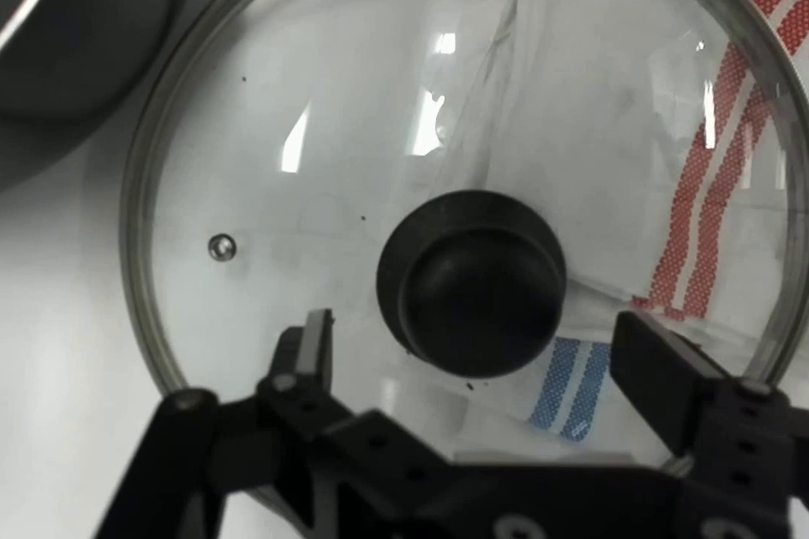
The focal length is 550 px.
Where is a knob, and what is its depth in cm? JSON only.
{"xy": [483, 299], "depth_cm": 16.0}
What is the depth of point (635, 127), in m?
0.182
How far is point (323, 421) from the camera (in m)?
0.104
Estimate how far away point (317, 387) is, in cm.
11.8
